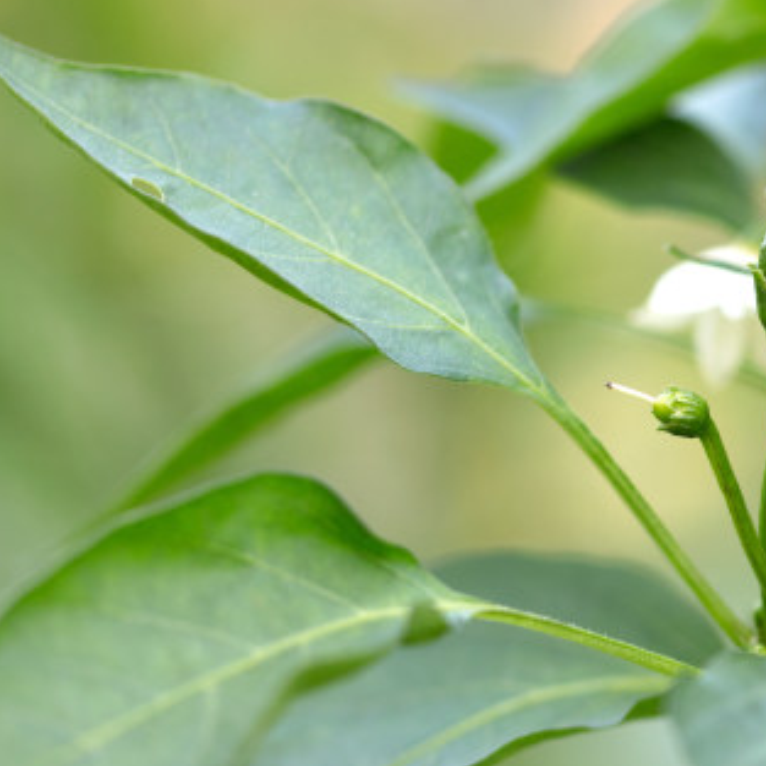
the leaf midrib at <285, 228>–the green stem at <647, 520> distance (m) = 0.041
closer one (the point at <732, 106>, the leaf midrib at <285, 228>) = leaf midrib at <285, 228>
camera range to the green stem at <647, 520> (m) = 0.249
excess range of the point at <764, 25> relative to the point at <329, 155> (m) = 0.048
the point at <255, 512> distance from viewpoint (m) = 0.243
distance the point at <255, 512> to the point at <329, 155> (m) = 0.034
